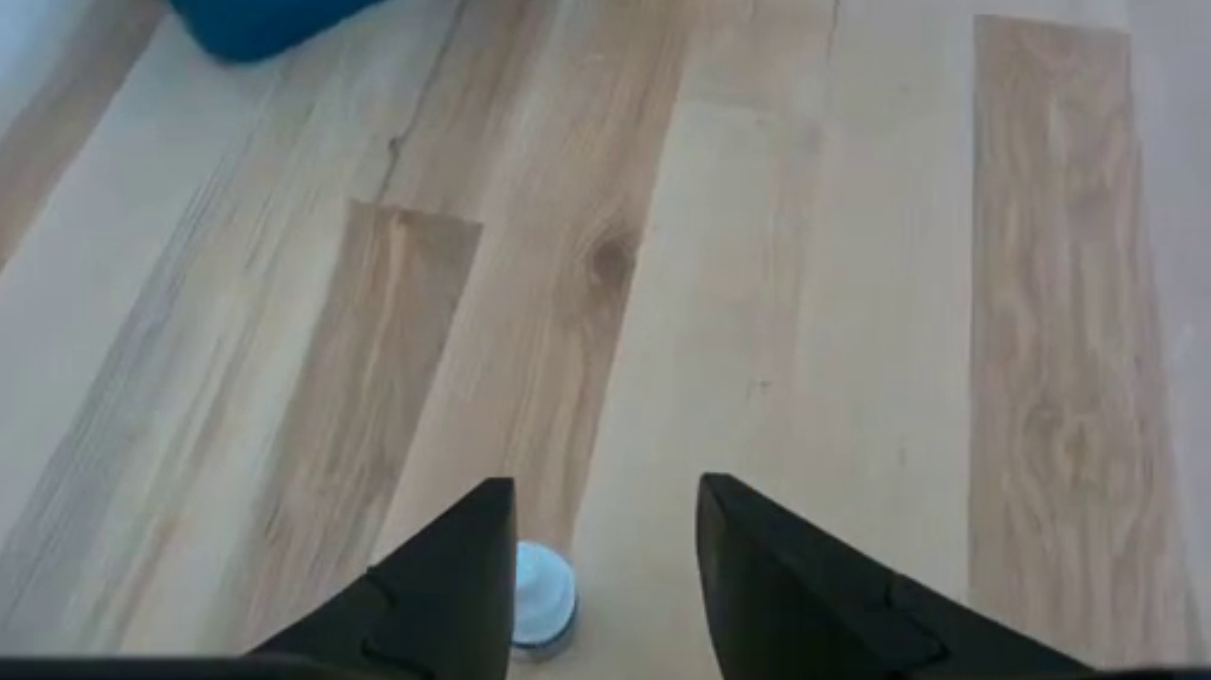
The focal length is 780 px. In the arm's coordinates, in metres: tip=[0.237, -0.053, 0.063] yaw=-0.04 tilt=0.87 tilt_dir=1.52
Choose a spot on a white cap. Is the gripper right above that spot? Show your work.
White cap: at (543, 575)
Where the gripper would land: (585, 629)
Offset right in the picture: about -0.009 m
Offset up in the picture: about 0.003 m
Picture right, in the arm's axes = (cos(yaw), sin(yaw)) = (cos(-0.04), sin(-0.04)) = (0.999, -0.040)
Picture up, in the arm's axes = (-sin(yaw), cos(yaw)) = (0.040, 0.999)
Move = offset right * picture right + offset up * picture up = -0.009 * (0.999, -0.040) + 0.003 * (0.040, 0.999) = (-0.009, 0.003) m
Goal = tip + move = (0.237, -0.053) + (-0.009, 0.003) = (0.228, -0.050) m
Length of the move = sqrt((-0.009)^2 + 0.003^2) = 0.009 m
Lined up (within 0.02 m)? 0.009 < 0.02, so yes
